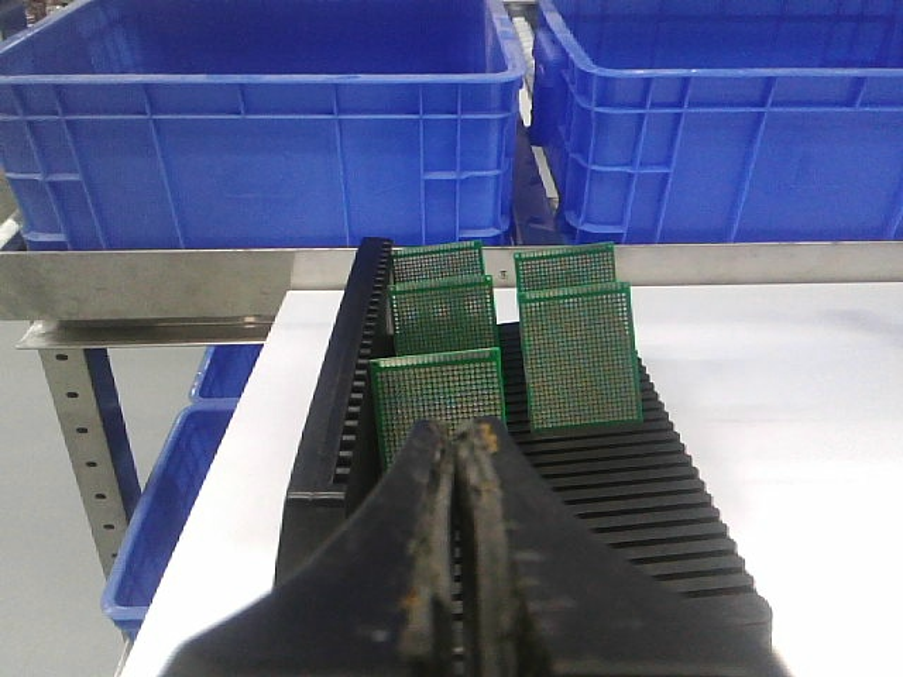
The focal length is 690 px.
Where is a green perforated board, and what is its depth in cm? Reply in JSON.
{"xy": [582, 367], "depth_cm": 37.2}
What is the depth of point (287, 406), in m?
0.449
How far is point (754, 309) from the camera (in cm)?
56.4
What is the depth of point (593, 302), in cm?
37.0
